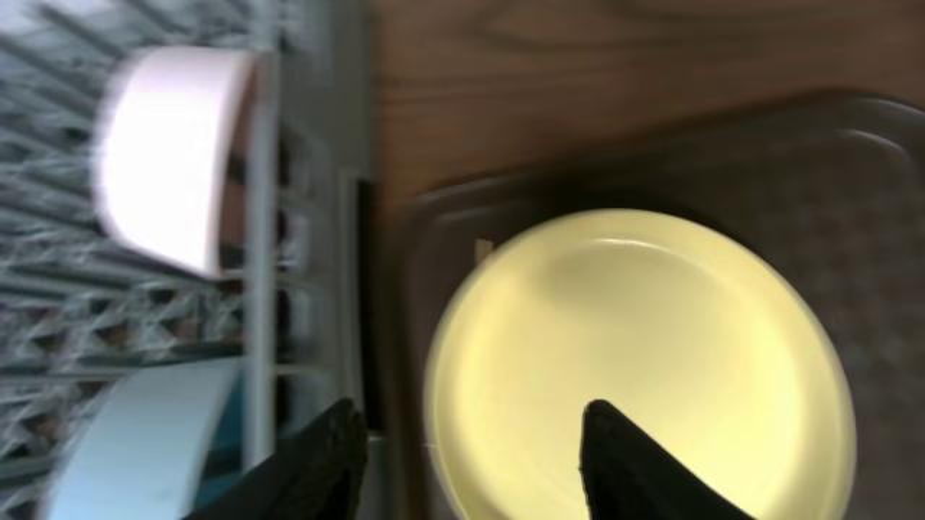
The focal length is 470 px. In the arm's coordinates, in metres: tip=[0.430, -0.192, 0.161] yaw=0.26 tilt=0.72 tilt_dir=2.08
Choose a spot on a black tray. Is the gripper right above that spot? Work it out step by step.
Black tray: at (795, 175)
Going straight down, the gripper lands at: (527, 395)
Error right in the picture ≈ 0.142 m
Error up in the picture ≈ 0.113 m
Picture right, in the arm's axes = (cos(yaw), sin(yaw)) = (cos(0.26), sin(0.26)) = (0.966, 0.257)
Picture up, in the arm's axes = (-sin(yaw), cos(yaw)) = (-0.257, 0.966)
Move = error right × picture right + error up × picture up = 0.142 × (0.966, 0.257) + 0.113 × (-0.257, 0.966) = (0.108, 0.146) m
Target = tip + move = (0.430, -0.192) + (0.108, 0.146) = (0.538, -0.046) m
Length of the move = √(0.108² + 0.146²) = 0.182 m
Lined up (within 0.02 m)? 0.182 ≥ 0.02, so no
